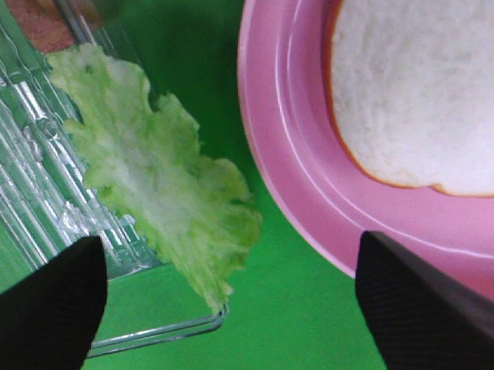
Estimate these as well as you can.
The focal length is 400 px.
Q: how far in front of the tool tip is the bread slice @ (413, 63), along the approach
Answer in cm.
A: I'd say 4.6 centimetres.
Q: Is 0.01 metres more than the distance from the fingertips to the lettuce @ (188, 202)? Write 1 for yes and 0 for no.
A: 0
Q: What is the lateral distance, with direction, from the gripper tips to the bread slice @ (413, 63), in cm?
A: About 6.7 centimetres right, I think.
